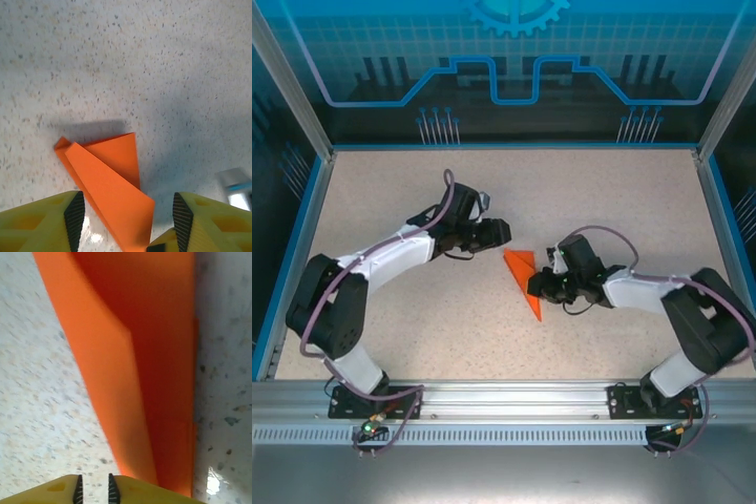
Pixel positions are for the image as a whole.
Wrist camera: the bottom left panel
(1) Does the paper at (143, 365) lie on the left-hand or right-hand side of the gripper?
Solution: Right, as far as I can tell.
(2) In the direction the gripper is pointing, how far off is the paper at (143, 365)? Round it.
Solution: About 3cm, forward only.
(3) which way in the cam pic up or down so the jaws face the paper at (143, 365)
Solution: Shift up, then it points at the paper at (143, 365).
